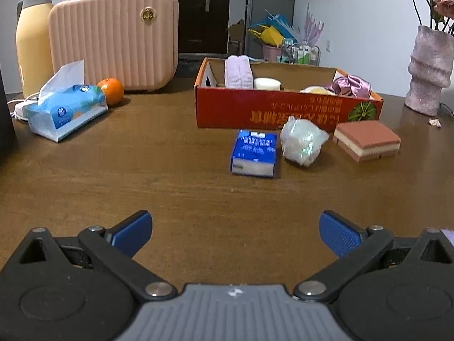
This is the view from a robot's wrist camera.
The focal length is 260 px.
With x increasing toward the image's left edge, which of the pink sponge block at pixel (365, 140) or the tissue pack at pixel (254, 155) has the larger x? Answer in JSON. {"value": "the tissue pack"}
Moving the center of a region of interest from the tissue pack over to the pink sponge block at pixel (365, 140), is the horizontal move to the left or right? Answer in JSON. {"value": "right"}
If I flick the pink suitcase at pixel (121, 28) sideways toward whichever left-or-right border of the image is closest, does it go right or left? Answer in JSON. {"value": "left"}
